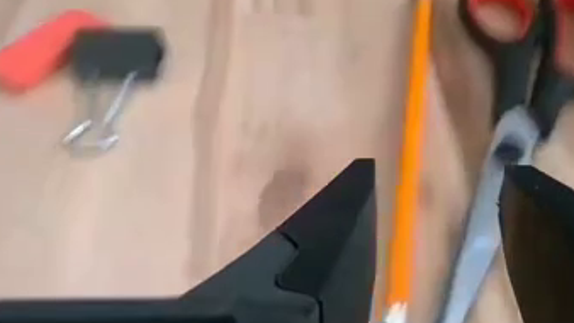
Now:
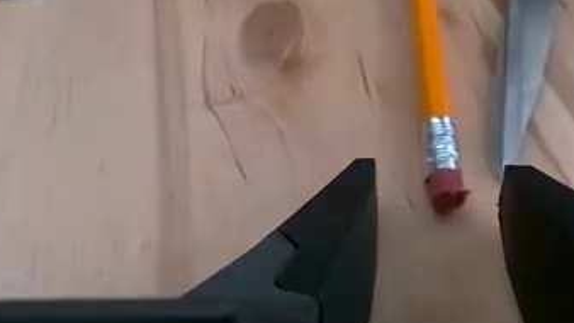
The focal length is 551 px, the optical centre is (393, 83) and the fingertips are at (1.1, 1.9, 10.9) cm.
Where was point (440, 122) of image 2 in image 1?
[396, 310]
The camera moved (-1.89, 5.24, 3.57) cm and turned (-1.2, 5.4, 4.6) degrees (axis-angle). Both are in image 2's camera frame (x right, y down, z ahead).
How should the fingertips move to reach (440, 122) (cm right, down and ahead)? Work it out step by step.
Match in image 1: (396, 310)
Lens distortion: small
With the camera's turn undone = (396, 310) rotated by (1.2, -5.4, -4.6) degrees = (362, 298)
Disparity in y = 298 − 122 = 176 px
Pixels from centre = 298 − 83 = 215 px
Depth = (focal length × move down − pixels from centre × move ahead) / disparity = (551 × 5.24 − 215 × 3.57) / 176 = (2887.24 − 767.55) / 176 = 2119.69 / 176 = 12.0 cm
Right of the camera = (x − centre x) × depth / focal length = (440 − 393) × 12.0 / 551 = 1.0 cm
Down from the camera = (y − centre y) × depth / focal length = (122 − 83) × 12.0 / 551 = 0.8 cm
From the fingertips = (right, down, depth) − fingertips = (1.0, 0.8, 12.0) − (1.1, 1.9, 10.9) = (-0.1, -1.1, 1.1) cm
Between the fingers? maybe
